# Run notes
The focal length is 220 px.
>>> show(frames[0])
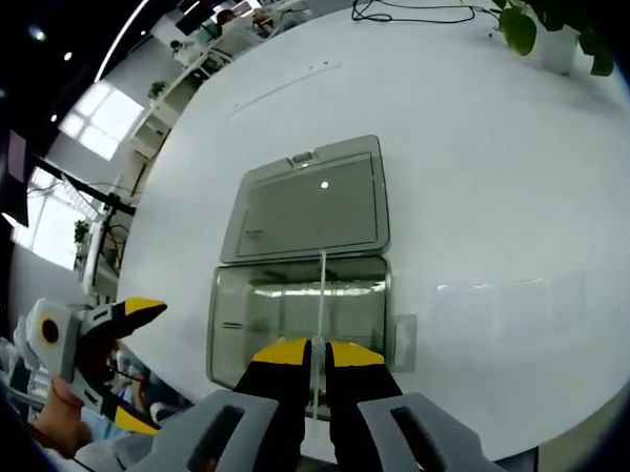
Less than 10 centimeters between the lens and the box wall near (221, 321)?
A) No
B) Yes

A

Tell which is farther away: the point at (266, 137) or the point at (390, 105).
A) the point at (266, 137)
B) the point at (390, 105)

A

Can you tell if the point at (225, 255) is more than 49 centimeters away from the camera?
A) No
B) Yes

A

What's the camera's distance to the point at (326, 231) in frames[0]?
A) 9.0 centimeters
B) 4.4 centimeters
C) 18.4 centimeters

C

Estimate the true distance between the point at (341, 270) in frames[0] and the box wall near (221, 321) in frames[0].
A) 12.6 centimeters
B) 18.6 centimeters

A

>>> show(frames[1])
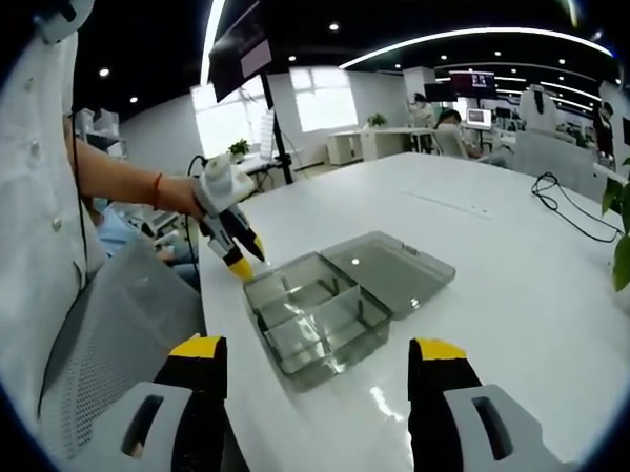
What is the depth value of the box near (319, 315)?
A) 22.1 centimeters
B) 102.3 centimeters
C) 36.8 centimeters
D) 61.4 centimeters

A

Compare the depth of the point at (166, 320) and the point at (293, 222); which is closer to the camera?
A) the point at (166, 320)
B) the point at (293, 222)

A

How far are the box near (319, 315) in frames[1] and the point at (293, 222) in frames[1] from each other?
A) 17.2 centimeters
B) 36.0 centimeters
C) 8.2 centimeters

B

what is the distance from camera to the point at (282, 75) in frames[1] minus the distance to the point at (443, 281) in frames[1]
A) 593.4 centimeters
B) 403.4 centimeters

B

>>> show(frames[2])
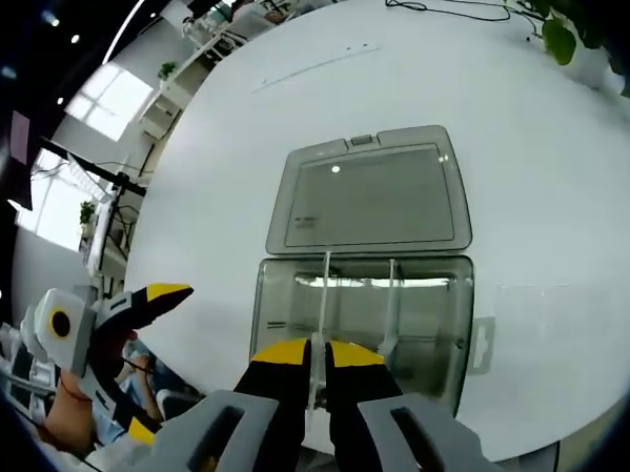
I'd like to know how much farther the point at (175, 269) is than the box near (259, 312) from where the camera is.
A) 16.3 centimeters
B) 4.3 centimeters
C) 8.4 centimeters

A

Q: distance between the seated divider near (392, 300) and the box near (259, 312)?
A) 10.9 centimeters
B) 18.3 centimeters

A

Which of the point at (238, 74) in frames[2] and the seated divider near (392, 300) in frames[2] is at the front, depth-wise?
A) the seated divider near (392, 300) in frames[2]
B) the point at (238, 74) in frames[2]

A

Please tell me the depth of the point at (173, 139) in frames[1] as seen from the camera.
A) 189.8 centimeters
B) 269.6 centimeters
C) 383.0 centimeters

C

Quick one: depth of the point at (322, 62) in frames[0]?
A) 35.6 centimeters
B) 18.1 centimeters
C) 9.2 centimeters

A

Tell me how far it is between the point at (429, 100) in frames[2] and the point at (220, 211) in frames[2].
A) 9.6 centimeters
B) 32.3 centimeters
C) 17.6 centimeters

B

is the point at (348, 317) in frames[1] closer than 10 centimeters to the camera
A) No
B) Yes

A

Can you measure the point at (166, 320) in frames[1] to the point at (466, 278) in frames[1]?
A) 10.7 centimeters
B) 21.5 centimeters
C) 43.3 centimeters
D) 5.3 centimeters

C

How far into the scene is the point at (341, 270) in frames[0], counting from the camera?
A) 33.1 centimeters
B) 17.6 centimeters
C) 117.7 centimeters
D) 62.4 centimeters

B

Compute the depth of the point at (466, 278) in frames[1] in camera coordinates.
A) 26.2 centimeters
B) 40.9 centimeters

A

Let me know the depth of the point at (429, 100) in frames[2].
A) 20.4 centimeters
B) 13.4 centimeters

A

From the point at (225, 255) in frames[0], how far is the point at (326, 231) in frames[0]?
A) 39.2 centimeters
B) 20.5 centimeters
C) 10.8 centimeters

C

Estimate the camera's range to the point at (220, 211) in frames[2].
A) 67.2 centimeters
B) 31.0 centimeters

B

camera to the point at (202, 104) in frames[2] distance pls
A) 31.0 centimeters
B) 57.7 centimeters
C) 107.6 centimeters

B

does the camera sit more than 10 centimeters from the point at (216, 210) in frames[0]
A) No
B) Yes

B

